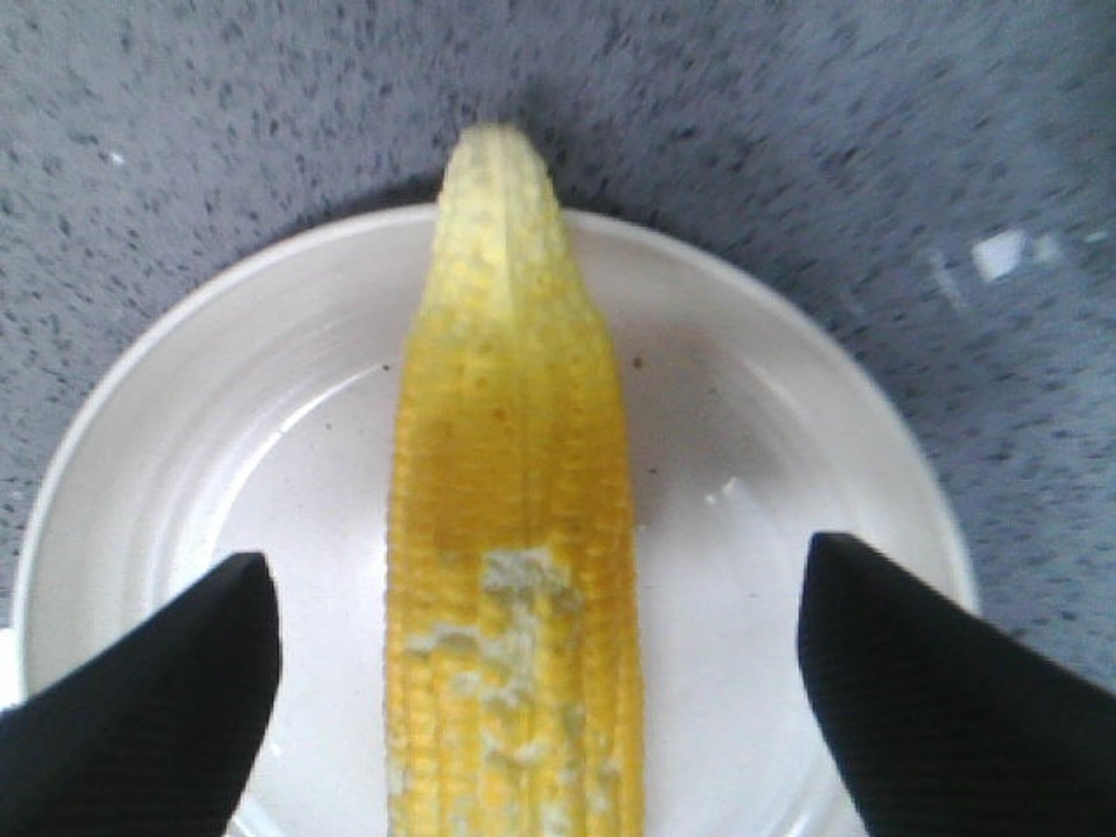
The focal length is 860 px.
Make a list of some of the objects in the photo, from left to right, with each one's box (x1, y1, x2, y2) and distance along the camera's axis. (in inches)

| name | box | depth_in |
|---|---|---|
| white plate | [16, 206, 975, 837] | 7.4 |
| yellow corn cob | [385, 126, 643, 837] | 5.9 |

